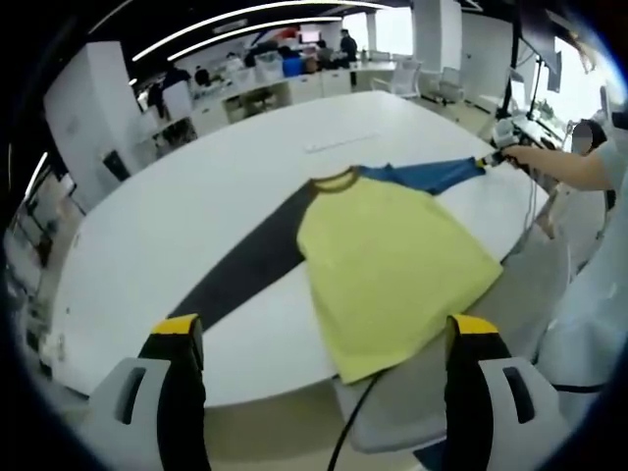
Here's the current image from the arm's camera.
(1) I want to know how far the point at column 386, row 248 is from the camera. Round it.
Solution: 0.37 m
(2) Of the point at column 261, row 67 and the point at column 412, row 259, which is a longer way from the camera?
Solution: The point at column 261, row 67
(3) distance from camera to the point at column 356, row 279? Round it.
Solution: 0.34 m
